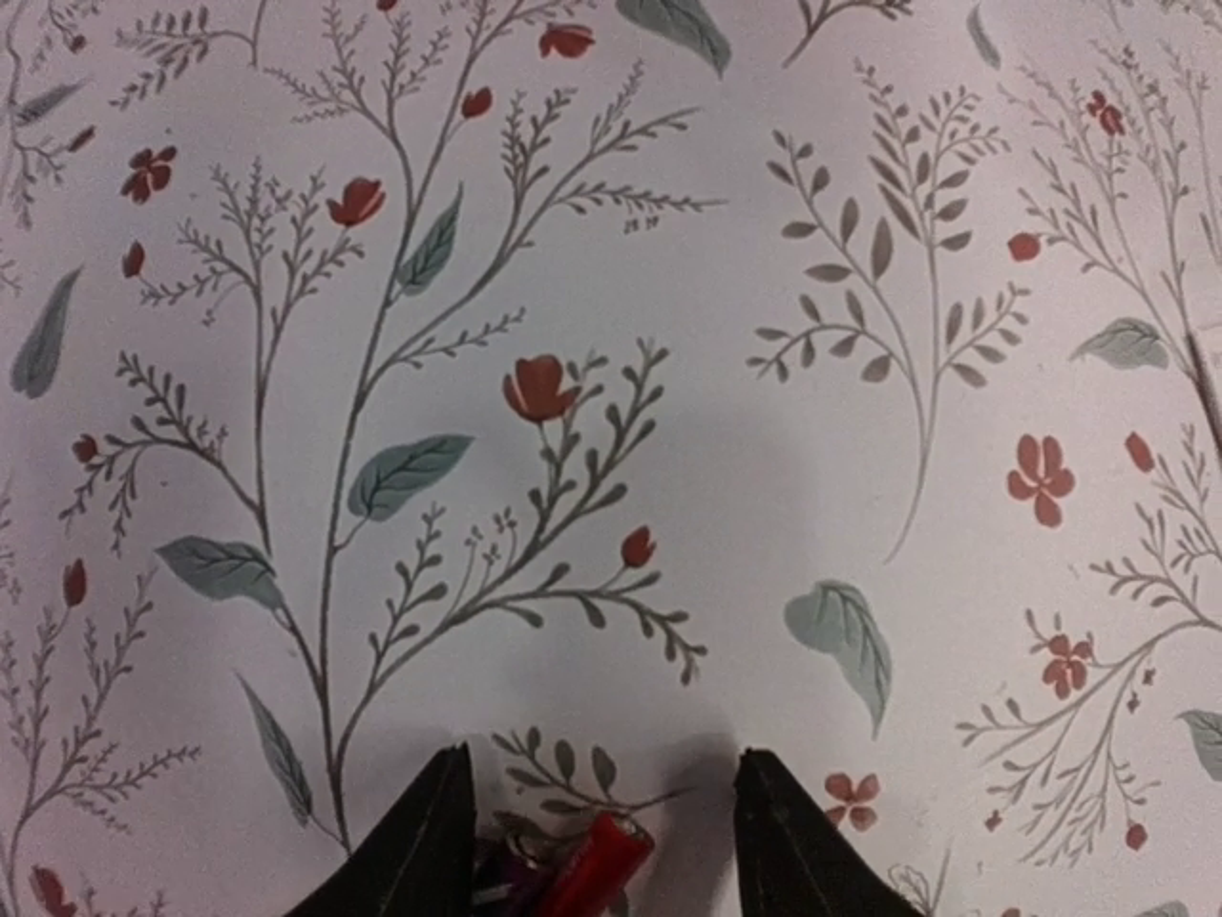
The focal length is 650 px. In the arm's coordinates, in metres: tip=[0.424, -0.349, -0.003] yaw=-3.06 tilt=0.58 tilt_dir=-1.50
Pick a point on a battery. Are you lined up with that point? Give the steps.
Battery: pixel (596, 864)
Spot straight below the gripper: (607, 774)
Error right in the image ≈ -0.002 m
Error up in the image ≈ -0.015 m
Image right, in the arm's axes = (cos(yaw), sin(yaw)) = (cos(-3.06), sin(-3.06)) = (-0.997, -0.082)
Image up, in the arm's axes = (-sin(yaw), cos(yaw)) = (0.082, -0.997)
Move = error right × image right + error up × image up = -0.002 × (-0.997, -0.082) + (-0.015) × (0.082, -0.997) = (0.001, 0.015) m
Target = tip + move = (0.424, -0.349) + (0.001, 0.015) = (0.425, -0.334) m
Distance to move = √(0.001² + 0.015²) = 0.015 m
Lined up (within 0.02 m)? 0.015 < 0.02, so yes
